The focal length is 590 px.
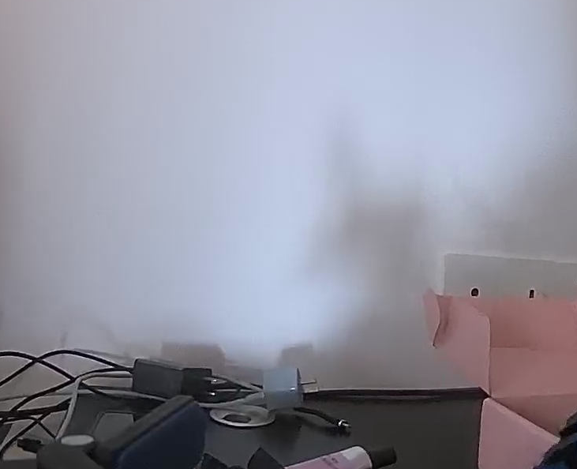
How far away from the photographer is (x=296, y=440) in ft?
1.515

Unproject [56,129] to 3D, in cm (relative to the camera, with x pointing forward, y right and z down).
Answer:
(58.8, -24.9, -11.2)

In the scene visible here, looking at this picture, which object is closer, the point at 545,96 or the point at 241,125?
the point at 241,125

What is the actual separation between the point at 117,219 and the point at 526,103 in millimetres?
512

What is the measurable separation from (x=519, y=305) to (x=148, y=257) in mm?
381

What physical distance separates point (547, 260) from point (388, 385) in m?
0.261

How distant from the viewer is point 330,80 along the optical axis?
0.647 m

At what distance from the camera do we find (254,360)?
630 millimetres

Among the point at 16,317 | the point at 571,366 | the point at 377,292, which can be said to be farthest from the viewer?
the point at 377,292

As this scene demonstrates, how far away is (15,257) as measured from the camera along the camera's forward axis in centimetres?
57.9

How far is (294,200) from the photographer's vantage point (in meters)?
0.639

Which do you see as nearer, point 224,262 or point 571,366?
point 571,366

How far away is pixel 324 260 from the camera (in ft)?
2.117

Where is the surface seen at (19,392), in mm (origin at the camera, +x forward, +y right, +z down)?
(562, -290, 159)

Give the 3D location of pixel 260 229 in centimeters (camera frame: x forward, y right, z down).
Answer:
(63.2, -3.1, -0.6)

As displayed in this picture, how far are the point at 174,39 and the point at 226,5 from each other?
6.9cm

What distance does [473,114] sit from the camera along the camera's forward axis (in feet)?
2.236

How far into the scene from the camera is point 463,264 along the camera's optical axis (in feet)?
2.214

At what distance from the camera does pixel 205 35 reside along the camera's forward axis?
2.032 ft

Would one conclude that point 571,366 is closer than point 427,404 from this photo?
Yes

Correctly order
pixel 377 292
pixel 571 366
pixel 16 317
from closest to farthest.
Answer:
pixel 571 366
pixel 16 317
pixel 377 292

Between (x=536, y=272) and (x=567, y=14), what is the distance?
362 mm

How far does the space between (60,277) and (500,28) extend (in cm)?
60.0
